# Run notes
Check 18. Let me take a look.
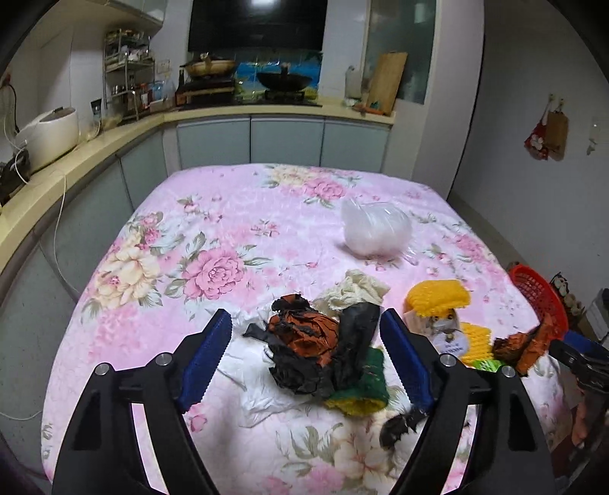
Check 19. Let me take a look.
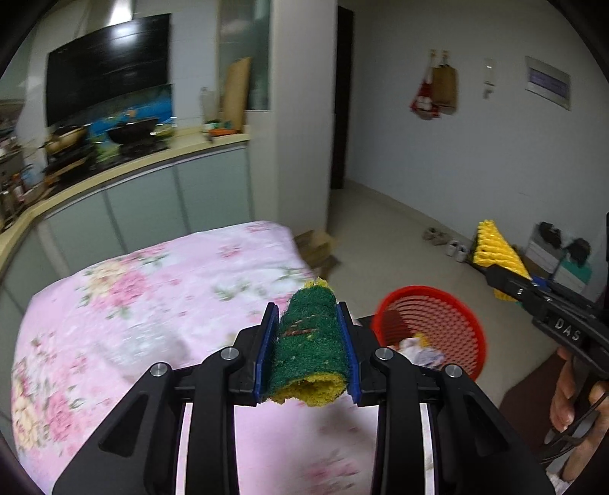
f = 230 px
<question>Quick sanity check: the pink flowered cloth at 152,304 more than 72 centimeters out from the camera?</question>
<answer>no</answer>
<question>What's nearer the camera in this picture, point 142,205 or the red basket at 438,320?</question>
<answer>The red basket at 438,320 is nearer the lens.</answer>
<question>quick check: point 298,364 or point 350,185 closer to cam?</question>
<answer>Point 298,364, it seems.</answer>
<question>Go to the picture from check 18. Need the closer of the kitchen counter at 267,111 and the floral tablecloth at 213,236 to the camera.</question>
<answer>The floral tablecloth is nearer.</answer>
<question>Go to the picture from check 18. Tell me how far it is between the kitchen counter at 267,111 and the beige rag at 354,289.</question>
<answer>Estimated: 103.7 centimeters.</answer>
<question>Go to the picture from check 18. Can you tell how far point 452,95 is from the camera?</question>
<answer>I'd say 73.8 centimeters.</answer>
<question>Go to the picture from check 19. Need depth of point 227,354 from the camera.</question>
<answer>7.5 centimeters or so.</answer>
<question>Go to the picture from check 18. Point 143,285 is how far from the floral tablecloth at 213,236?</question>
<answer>That's roughly 11.8 centimeters.</answer>
